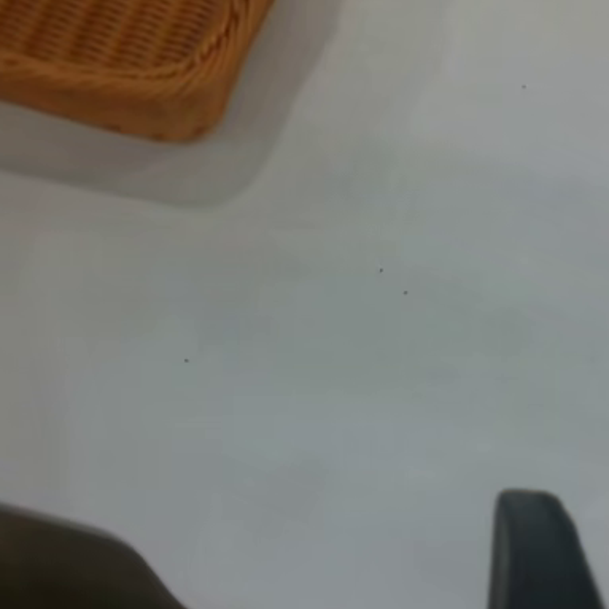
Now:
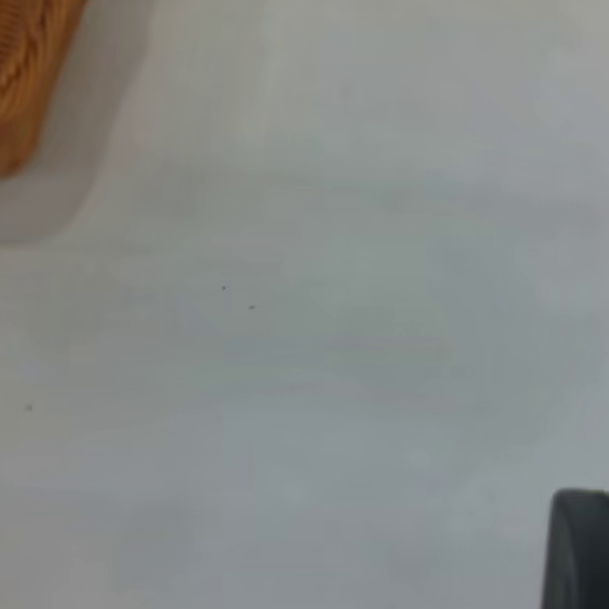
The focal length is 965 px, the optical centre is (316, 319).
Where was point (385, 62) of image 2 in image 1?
[571, 66]
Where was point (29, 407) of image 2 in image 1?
[186, 362]
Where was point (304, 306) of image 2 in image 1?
[459, 298]
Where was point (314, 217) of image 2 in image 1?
[479, 212]
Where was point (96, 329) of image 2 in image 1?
[256, 296]
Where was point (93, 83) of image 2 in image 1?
[280, 60]
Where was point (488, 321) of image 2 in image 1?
out of view
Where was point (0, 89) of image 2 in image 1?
[201, 57]
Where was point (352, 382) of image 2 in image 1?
[499, 380]
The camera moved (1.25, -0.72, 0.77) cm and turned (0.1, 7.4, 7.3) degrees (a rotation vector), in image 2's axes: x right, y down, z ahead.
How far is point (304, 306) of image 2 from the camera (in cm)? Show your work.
In image 1: (459, 298)
Lens distortion: small
Without the rotation = (459, 298) rotated by (-0.1, -7.4, -7.3) degrees = (330, 290)
Parallax in x = 330 - 304 = 26 px
Pixels from centre = 330 - 316 = 14 px
Depth = (focal length · move right - pixels from centre · move ahead) / parallax = (965 · 1.25 - 14 · 0.77) / 26 = (1206.25 - 10.78) / 26 = 1195.47 / 26 = 46.0 cm
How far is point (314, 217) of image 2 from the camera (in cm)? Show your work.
In image 1: (479, 212)
Lens distortion: small
Without the rotation = (479, 212) rotated by (-0.1, -7.4, -7.3) degrees = (339, 203)
Parallax in x = 339 - 314 = 25 px
Pixels from centre = 339 - 316 = 23 px
Depth = (focal length · move right - pixels from centre · move ahead) / parallax = (965 · 1.25 - 23 · 0.77) / 25 = (1206.25 - 17.71) / 25 = 1188.54 / 25 = 47.5 cm
